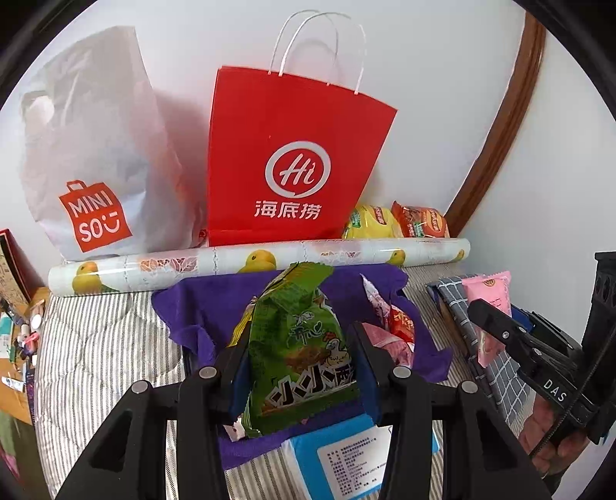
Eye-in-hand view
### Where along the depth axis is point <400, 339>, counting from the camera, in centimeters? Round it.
26

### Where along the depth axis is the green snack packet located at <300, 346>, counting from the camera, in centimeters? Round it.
10

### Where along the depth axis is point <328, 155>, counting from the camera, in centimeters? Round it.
28

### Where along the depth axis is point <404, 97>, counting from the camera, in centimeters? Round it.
35

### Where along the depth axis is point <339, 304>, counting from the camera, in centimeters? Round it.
35

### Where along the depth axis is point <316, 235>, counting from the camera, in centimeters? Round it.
39

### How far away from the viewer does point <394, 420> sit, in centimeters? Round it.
6

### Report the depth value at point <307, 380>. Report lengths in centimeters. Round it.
10

